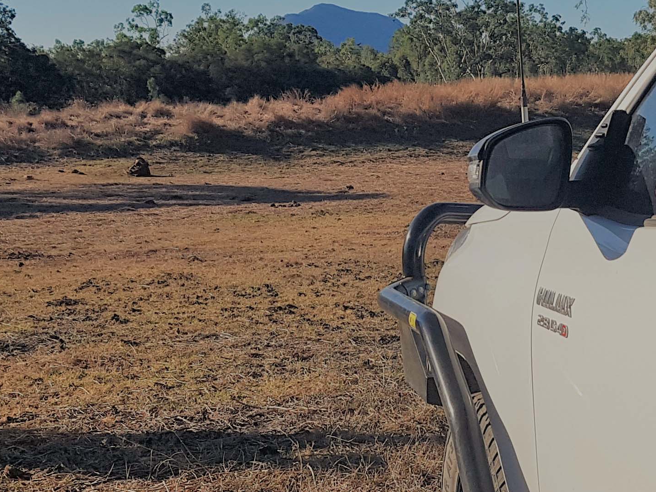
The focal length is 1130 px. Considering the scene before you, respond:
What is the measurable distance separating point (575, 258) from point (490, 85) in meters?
36.5

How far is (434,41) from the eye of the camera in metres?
73.7

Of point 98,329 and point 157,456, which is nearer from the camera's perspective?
point 157,456

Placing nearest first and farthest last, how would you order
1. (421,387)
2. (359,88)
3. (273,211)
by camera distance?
(421,387) < (273,211) < (359,88)

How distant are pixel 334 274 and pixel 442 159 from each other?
18.7m

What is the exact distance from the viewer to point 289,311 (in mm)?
9602

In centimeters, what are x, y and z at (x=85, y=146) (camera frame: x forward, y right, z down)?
(3012, -615, -252)

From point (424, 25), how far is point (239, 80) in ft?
70.9

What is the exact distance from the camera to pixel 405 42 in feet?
261

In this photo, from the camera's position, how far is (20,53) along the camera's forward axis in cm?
5913

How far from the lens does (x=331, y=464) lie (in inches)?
209

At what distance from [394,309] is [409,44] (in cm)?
7642

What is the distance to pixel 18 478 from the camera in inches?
215

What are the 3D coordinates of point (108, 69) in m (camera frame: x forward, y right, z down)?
(57.88, -10.65, -8.65)

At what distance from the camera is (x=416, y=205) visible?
20.2m

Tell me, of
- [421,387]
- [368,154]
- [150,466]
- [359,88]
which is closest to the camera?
[421,387]

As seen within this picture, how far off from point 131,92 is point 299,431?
51234mm

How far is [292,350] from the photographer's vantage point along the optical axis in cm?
801

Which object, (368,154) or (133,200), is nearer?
(133,200)

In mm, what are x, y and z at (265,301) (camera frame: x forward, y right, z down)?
(10221, -543, 494)

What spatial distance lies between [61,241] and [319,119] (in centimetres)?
1887

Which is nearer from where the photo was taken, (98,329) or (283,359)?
(283,359)

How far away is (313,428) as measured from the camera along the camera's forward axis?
19.4ft
